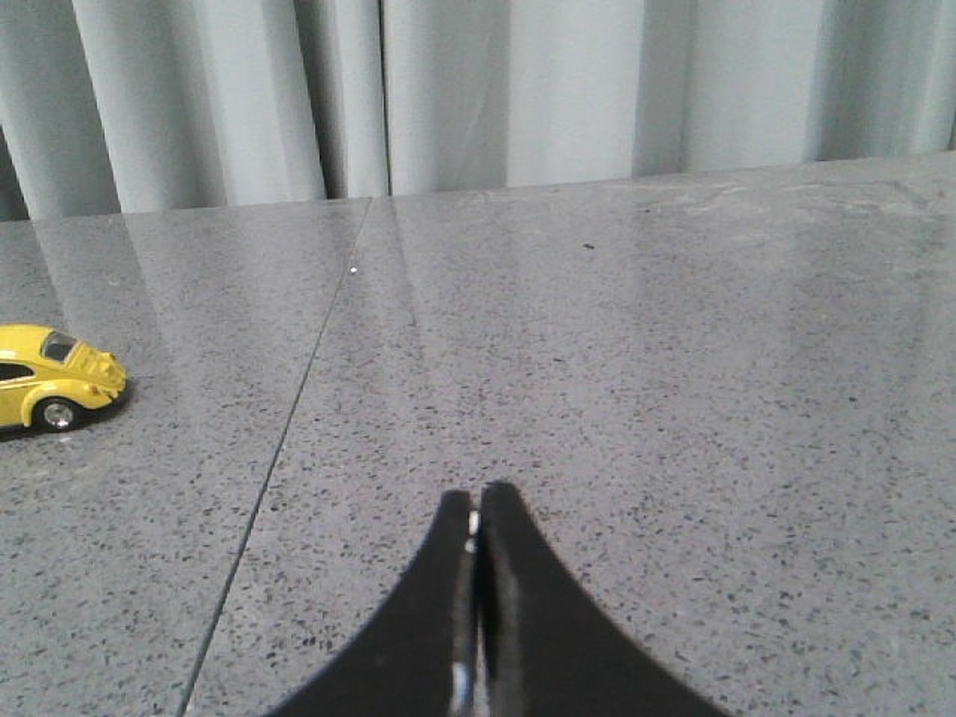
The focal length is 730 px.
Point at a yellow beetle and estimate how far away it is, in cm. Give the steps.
Position in the image: (54, 377)
Endpoints: (63, 333), (63, 429)
Size in pixels = 429 - 333 = 96 px
True size ~ 4.4 cm
Distance = focal length * true size / size in pixels = 730 * 4.4 / 96 = 33.5 cm
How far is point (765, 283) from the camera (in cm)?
42.8
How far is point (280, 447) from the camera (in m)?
0.302
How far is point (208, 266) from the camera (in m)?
0.520
